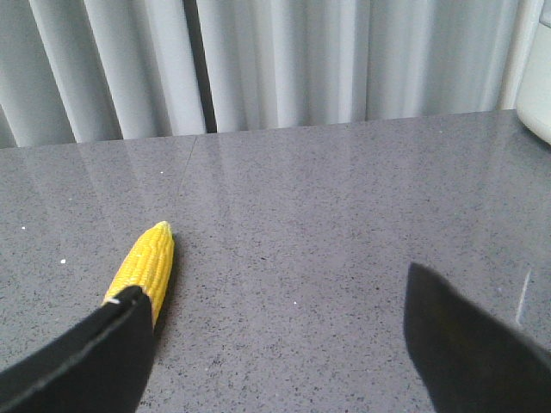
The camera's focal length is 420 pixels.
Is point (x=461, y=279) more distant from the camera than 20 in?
No.
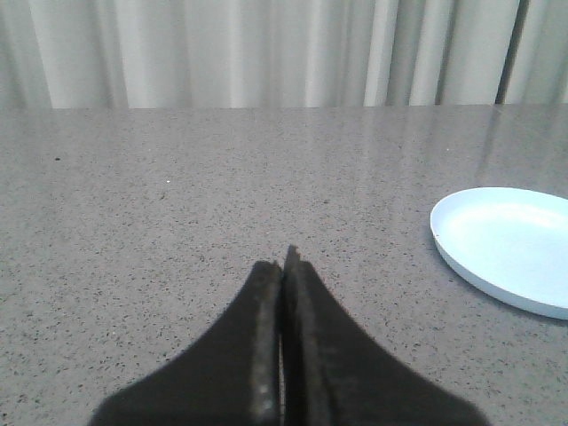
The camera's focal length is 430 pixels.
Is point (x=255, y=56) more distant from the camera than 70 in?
No.
